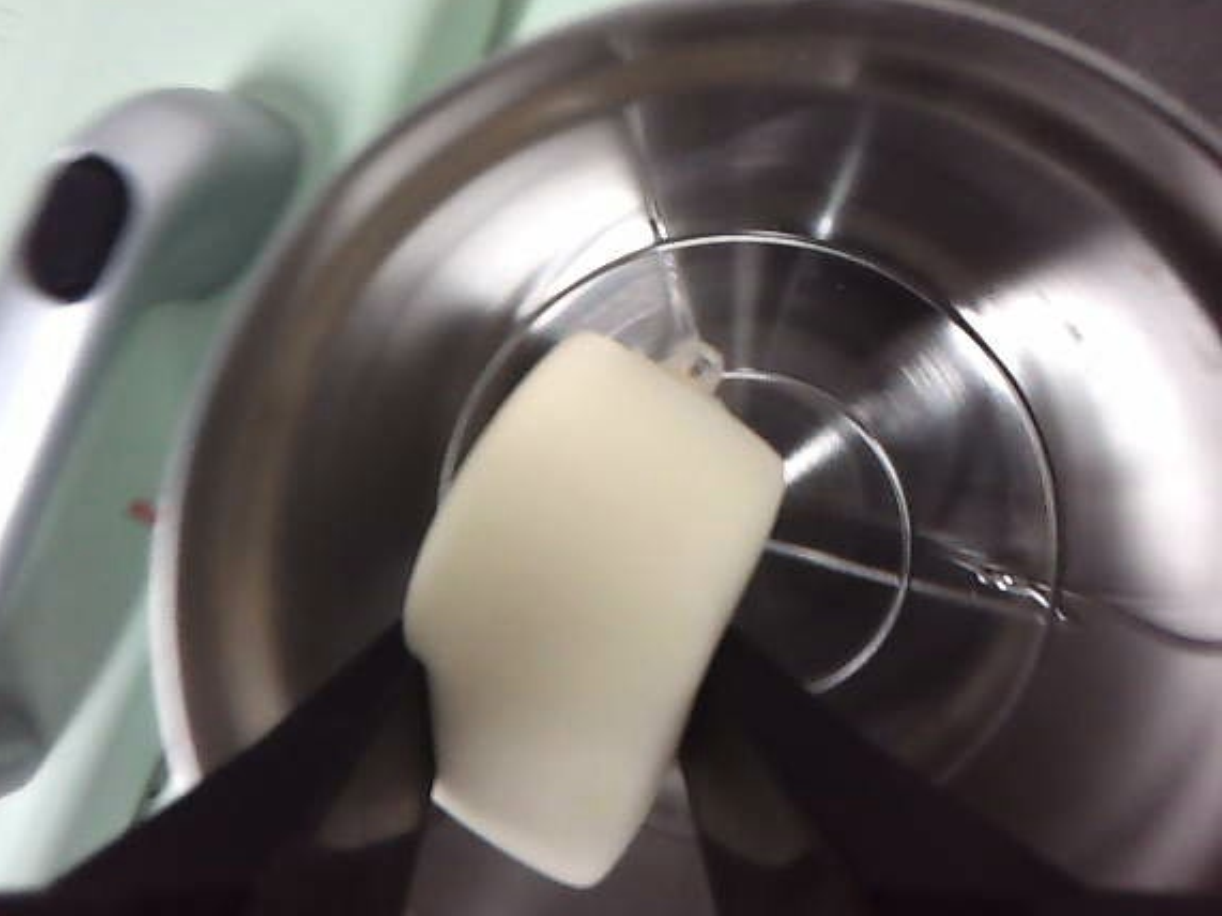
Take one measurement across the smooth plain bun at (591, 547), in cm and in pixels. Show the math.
Physical span ~ 5.3 cm
Edge pixels: (470, 828), (669, 368)
Span in the image = sqrt((669 - 470)**2 + (828 - 368)**2) = 501 px
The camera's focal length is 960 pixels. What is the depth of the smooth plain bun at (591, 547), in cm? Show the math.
Distance = focal length * physical span / span in the image = 960 * 5.3 / 501 = 10.2 cm
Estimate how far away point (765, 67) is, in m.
0.13
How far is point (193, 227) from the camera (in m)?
0.16
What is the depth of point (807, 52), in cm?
12.9
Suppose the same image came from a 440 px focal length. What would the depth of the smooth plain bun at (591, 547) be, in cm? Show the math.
Distance = focal length * physical span / span in the image = 440 * 5.3 / 501 = 4.7 cm
